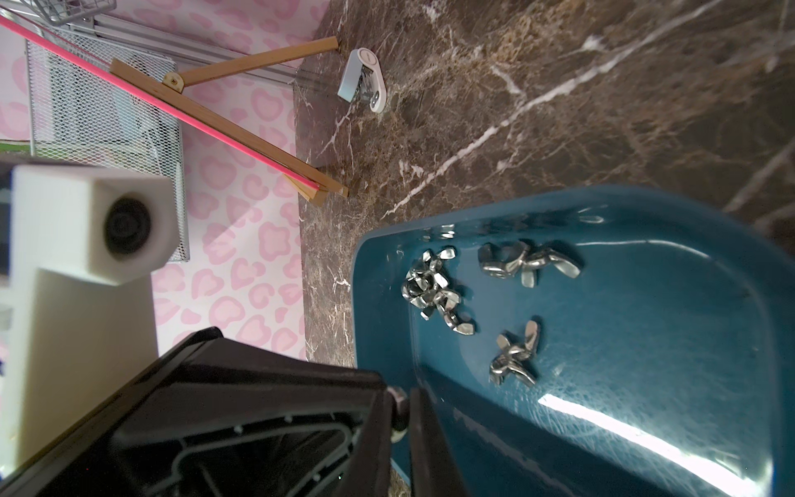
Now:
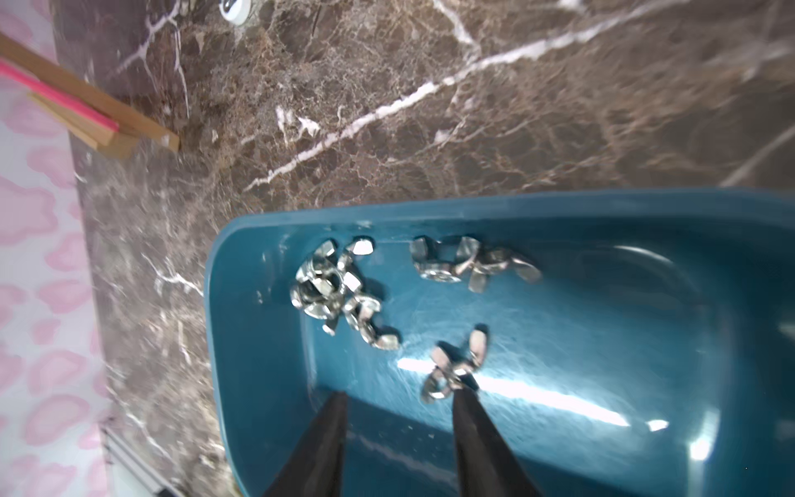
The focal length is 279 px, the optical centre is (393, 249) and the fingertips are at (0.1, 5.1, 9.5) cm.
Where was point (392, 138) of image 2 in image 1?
[468, 171]
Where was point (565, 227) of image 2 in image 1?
[595, 227]
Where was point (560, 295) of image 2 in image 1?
[601, 289]
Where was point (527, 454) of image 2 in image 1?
[583, 443]
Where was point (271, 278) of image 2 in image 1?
[391, 278]
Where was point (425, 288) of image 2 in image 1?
[494, 286]
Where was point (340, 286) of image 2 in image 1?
[434, 284]
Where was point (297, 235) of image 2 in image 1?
[406, 245]
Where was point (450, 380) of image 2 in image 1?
[511, 363]
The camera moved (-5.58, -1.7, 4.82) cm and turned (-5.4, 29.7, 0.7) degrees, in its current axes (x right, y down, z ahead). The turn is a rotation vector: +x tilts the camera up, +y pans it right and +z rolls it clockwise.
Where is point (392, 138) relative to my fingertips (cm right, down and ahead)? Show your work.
Match in image 1: (468, 171)
Lens distortion: small
Corrected for the turn = (468, 171) rotated by (5.4, -29.7, -0.7) degrees = (319, 141)
Shift in x = 319 − 392 = -73 px
Pixels from centre = 319 − 393 = -74 px
Depth = (focal length × move right − pixels from centre × move ahead) ÷ shift = (279 × (-5.58) − (-74) × 4.82) ÷ (-73) = (-1556.82 − (-356.68)) ÷ (-73) = -1200.14 ÷ (-73) = 16.4 cm
Right of the camera ≈ -0.1 cm
Down from the camera ≈ -6.1 cm
From the fingertips = (right, down, depth) − fingertips = (-0.1, -6.1, 16.4) − (0.1, 5.1, 9.5) = (-0.2, -11.2, 6.9) cm
Between the fingers? no
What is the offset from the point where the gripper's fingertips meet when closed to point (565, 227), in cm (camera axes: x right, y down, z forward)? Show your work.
Match in image 1: (595, 227)
Lens distortion: small
Corrected for the turn = (595, 227) rotated by (5.4, -29.7, -0.7) degrees = (424, 205)
Shift in x = 424 − 565 = -141 px
Pixels from centre = 424 − 393 = 31 px
Depth = (focal length × move right − pixels from centre × move ahead) ÷ shift = (279 × (-5.58) − 31 × 4.82) ÷ (-141) = (-1556.82 − 149.42) ÷ (-141) = -1706.24 ÷ (-141) = 12.1 cm
Right of the camera = (x − centre x) × depth ÷ focal length = (565 − 393) × 12.1 ÷ 279 = 7.5 cm
Down from the camera = (y − centre y) × depth ÷ focal length = (227 − 249) × 12.1 ÷ 279 = -1.0 cm
From the fingertips = (right, down, depth) − fingertips = (7.5, -1.0, 12.1) − (0.1, 5.1, 9.5) = (7.4, -6.1, 2.6) cm
Between the fingers? no
